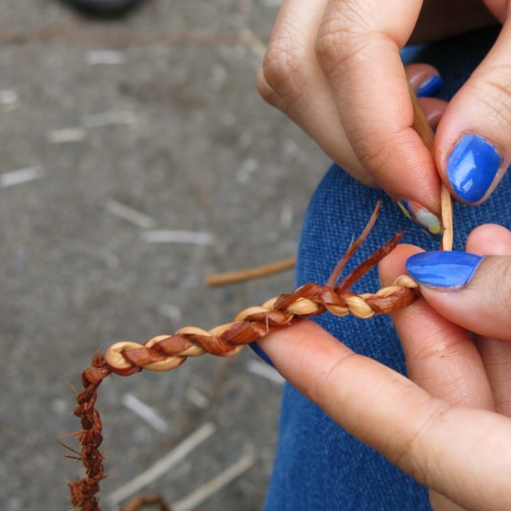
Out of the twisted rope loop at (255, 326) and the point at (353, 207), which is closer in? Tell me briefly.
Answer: The twisted rope loop at (255, 326), it seems.
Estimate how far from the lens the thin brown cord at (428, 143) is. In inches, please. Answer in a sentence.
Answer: Its depth is about 8.8 inches.
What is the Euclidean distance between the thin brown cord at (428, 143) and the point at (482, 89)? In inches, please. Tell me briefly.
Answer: Just about 0.7 inches.
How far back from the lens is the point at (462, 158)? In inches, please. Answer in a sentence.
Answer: The depth is 8.5 inches.
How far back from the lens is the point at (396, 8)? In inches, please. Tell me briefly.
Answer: Roughly 8.7 inches from the viewpoint.
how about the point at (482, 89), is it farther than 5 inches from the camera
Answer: Yes.
